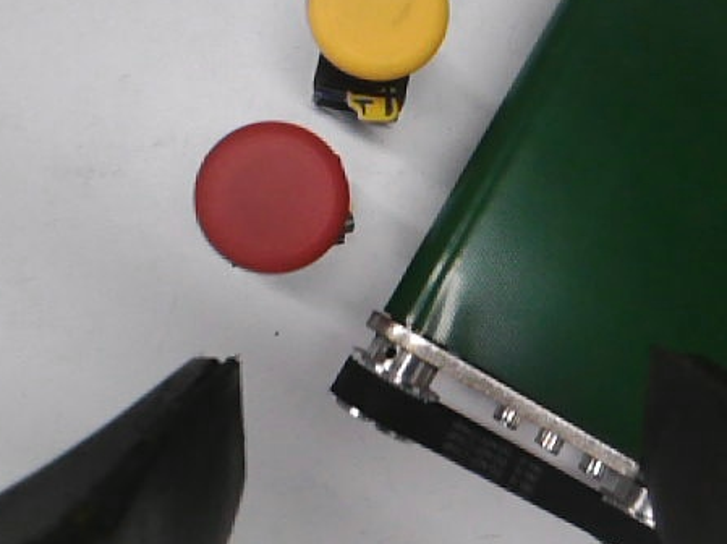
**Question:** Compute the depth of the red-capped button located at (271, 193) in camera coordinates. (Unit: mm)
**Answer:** 201 millimeters

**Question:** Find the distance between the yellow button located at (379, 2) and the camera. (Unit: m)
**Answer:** 0.212 meters

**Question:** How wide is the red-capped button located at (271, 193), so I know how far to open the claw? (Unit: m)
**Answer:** 0.038 meters

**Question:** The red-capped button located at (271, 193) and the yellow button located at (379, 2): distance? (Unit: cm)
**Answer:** 5.9 centimeters

